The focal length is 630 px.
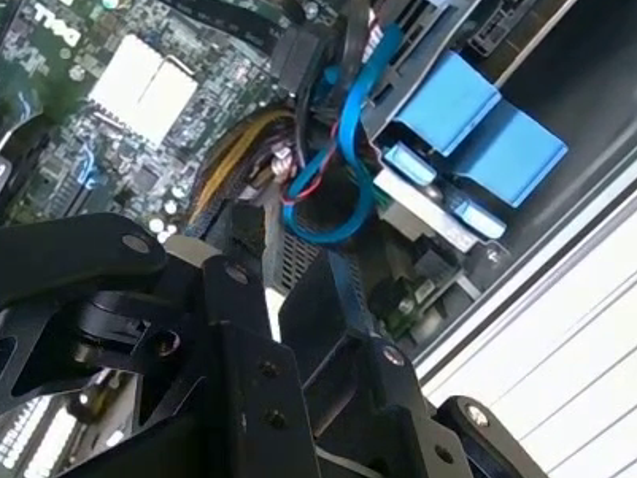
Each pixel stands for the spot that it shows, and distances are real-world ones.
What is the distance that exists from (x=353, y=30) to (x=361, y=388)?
157 mm

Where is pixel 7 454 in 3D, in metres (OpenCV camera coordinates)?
(-0.172, 0.119, 0.324)

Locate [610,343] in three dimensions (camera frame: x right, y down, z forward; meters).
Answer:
(0.194, 0.070, 0.431)

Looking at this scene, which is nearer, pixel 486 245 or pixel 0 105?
pixel 486 245

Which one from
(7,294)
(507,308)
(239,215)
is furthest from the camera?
(507,308)

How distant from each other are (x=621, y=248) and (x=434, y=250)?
0.064 m

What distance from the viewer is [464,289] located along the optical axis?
9.68 inches

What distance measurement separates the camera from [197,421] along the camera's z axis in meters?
0.083

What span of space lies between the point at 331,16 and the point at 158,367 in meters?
0.265

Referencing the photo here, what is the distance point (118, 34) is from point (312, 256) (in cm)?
16.1

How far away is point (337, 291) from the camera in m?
0.135

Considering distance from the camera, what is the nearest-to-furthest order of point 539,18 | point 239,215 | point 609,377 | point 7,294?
point 7,294, point 239,215, point 539,18, point 609,377

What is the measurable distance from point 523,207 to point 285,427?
0.622 ft

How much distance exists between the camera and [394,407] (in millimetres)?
101

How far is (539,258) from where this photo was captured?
0.729ft

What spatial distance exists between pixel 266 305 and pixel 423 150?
0.420 feet

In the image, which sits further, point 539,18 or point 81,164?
point 81,164

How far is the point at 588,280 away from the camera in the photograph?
22.4 centimetres

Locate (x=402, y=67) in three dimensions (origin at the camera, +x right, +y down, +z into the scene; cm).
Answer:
(3.1, -6.4, 24.5)

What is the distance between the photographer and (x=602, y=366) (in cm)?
43.8

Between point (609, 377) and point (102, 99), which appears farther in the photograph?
point (609, 377)

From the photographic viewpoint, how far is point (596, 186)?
21.8 centimetres

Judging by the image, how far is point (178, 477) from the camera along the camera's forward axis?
0.240 ft
